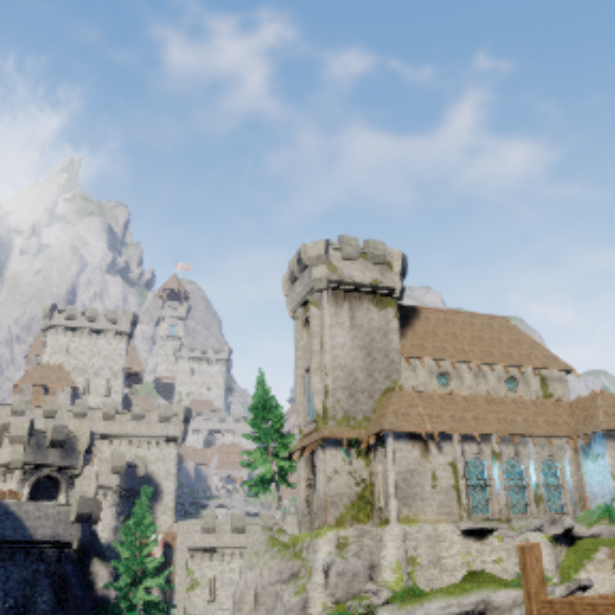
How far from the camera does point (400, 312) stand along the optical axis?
5399 centimetres

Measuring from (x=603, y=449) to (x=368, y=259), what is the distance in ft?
69.3

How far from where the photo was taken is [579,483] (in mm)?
47523

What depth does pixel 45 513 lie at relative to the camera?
4973cm

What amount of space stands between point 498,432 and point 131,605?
28.0m

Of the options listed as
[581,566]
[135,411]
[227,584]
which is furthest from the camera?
[135,411]

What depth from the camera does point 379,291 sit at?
5051cm

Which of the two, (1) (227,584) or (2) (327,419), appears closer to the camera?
(2) (327,419)

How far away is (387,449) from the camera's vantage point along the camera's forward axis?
1713 inches

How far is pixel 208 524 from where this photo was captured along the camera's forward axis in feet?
227

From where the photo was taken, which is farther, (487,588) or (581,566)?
(581,566)

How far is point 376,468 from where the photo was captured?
146 ft

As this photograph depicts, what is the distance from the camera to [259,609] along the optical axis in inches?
1768

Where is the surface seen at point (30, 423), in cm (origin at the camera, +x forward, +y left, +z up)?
(5462, 2125, -902)

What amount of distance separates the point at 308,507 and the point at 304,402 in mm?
7648

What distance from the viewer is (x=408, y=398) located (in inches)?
1839

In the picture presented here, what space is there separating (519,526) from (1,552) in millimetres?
33732

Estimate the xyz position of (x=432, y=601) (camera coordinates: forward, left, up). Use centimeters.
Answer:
(3061, -569, -1309)

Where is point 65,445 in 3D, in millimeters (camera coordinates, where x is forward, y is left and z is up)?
(56678, 19334, -11098)

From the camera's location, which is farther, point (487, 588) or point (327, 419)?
point (327, 419)

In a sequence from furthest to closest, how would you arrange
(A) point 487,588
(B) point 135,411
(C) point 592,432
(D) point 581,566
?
(B) point 135,411 → (C) point 592,432 → (D) point 581,566 → (A) point 487,588

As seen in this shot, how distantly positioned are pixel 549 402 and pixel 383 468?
15.4m

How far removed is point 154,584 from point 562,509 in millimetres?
28195
